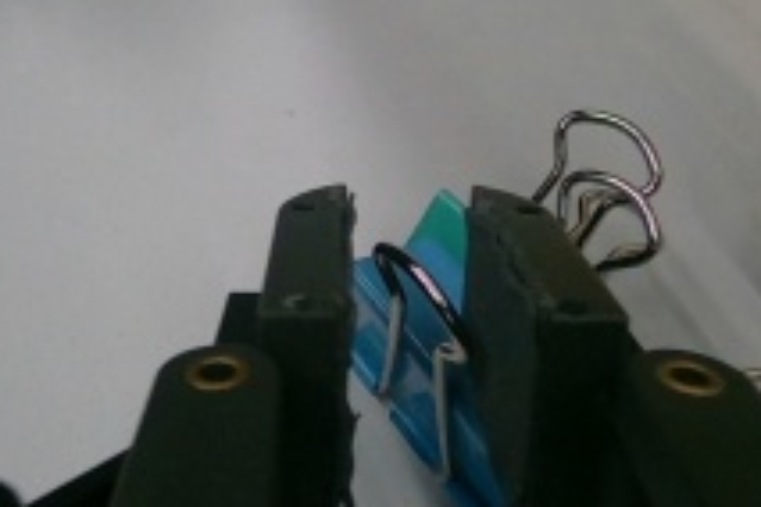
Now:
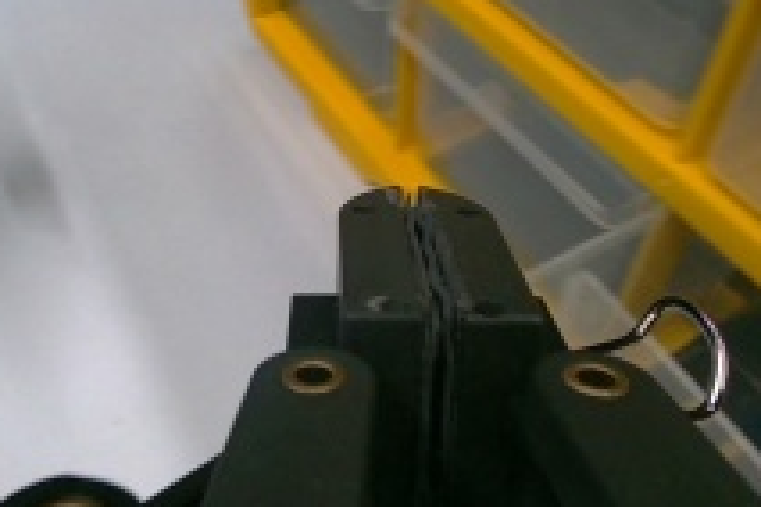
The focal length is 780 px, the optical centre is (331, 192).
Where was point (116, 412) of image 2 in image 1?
[290, 113]
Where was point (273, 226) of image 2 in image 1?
out of view
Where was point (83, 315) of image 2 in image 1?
out of view
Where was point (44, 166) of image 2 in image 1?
out of view
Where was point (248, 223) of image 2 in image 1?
out of view
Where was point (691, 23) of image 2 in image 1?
out of view
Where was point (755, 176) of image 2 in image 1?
out of view
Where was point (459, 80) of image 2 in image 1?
out of view
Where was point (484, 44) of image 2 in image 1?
out of view
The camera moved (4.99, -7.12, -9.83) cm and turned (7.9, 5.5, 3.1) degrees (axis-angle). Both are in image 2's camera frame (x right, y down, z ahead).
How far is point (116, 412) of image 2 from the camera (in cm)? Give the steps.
Same point in image 1: (290, 113)
Lens distortion: small
With the camera's turn undone = (290, 113) rotated by (-7.9, -5.5, -3.1) degrees = (213, 225)
Shift in y = 225 - 412 = -187 px
Pixels from centre = 225 - 192 = 33 px
Depth = (focal length * move down - pixels from centre * move ahead) / shift = (780 * (-7.12) - 33 * (-9.83)) / (-187) = (-5553.6 - (-324.39)) / (-187) = -5229.21 / (-187) = 28.0 cm
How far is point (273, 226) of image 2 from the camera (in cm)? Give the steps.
Same point in image 1: out of view, so can't triangulate
Depth ≈ 33.6 cm
